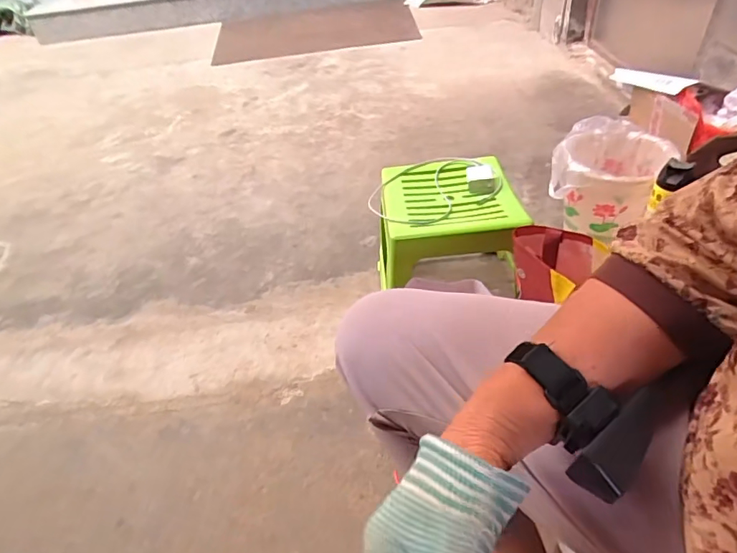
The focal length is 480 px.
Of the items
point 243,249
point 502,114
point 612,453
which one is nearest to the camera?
point 612,453

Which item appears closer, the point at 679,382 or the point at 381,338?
the point at 679,382

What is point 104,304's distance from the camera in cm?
119.9

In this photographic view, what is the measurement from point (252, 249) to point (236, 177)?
370mm

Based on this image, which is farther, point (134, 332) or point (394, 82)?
point (394, 82)

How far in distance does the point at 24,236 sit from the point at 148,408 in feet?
2.855

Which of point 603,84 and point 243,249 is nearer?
point 243,249

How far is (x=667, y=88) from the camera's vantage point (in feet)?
3.507

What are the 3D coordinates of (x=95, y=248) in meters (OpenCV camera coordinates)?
(-0.766, -0.078, 1.350)

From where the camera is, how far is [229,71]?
2083 mm

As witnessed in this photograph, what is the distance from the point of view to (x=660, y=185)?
3.048ft

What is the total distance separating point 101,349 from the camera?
3.555 feet

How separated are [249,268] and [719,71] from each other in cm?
126.2

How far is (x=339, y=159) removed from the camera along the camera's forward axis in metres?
1.542

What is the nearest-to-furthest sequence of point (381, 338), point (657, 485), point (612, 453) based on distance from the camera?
1. point (612, 453)
2. point (657, 485)
3. point (381, 338)

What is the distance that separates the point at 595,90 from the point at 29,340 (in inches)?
71.84

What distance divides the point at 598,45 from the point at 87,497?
205.8cm

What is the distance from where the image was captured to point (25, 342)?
111.7 centimetres

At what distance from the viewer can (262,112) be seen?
182.2 cm

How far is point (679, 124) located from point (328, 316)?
0.884 metres

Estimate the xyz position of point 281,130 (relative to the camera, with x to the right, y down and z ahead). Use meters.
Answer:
(-0.313, -0.527, 1.730)

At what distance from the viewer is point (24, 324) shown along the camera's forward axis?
1.193 m

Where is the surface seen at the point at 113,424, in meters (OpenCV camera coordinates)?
(-0.482, 0.280, 0.909)
